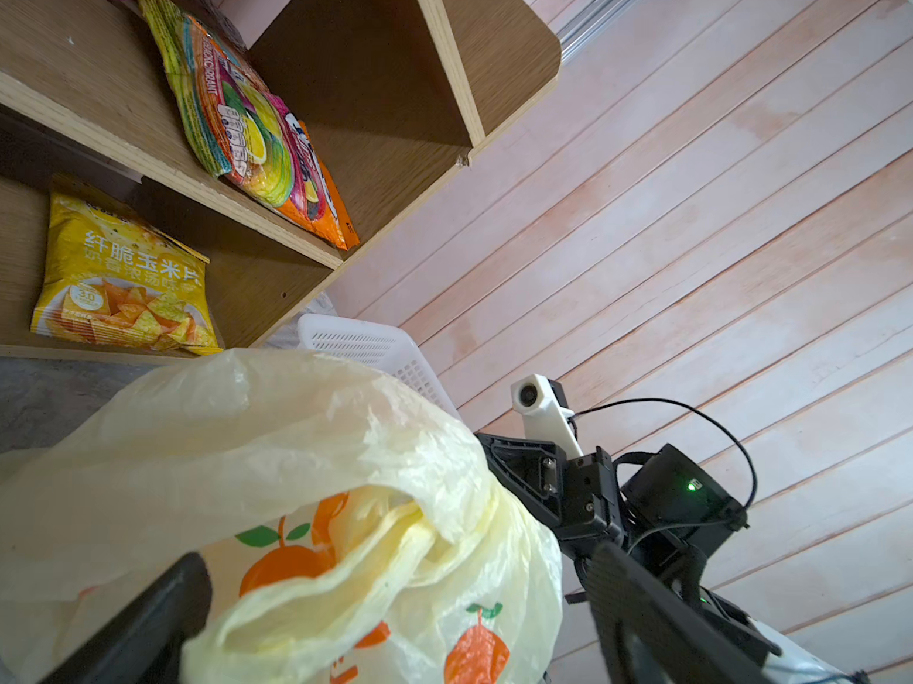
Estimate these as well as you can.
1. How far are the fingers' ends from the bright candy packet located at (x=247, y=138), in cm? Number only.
23.1
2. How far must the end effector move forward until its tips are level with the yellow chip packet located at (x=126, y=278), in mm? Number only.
242
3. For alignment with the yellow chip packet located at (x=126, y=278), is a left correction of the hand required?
yes
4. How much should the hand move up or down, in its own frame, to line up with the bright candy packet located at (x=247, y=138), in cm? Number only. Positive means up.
8.5
